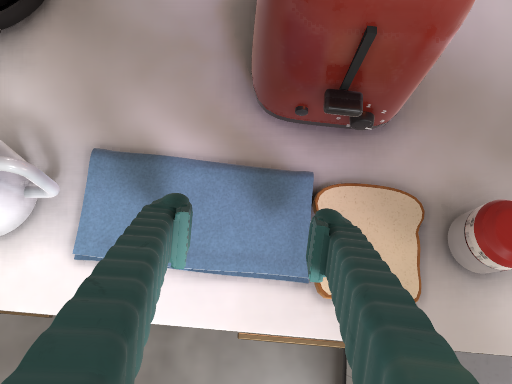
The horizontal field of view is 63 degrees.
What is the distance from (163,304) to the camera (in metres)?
0.387

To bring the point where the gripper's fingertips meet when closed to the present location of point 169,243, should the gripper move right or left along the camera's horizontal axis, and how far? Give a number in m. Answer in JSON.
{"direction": "left", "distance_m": 0.048}

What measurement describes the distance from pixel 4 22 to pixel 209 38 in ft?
0.720

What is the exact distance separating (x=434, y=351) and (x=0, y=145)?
358 millimetres

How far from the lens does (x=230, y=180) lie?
416 mm

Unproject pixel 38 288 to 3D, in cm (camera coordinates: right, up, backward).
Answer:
(-19.9, -8.8, -38.5)

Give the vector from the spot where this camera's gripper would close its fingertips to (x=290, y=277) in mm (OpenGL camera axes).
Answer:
(37, -50, -95)

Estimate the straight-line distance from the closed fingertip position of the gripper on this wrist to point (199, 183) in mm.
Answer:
130

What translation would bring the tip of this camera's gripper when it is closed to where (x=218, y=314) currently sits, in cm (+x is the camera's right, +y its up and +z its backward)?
(-3.0, -8.2, -8.7)

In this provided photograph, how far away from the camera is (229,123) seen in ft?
1.460

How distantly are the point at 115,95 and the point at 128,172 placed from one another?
93mm

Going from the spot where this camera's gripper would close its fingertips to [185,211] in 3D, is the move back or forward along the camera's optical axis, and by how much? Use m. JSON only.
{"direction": "back", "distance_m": 0.036}

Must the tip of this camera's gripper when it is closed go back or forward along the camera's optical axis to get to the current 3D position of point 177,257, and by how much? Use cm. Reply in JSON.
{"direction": "back", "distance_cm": 3.3}

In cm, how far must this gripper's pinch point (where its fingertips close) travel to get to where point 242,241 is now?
10.0

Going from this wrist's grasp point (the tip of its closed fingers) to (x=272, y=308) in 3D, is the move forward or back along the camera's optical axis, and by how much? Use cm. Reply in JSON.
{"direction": "forward", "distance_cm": 9.1}

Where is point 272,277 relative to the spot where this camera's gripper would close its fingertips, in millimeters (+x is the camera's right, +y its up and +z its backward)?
(20, -49, -94)

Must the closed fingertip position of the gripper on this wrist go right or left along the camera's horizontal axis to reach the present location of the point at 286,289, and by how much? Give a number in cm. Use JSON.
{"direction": "right", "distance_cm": 3.3}

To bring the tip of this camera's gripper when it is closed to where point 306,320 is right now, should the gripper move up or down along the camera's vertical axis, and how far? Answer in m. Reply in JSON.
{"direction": "down", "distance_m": 0.089}

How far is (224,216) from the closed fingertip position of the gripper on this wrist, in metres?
0.108

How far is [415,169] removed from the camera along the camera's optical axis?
443 mm
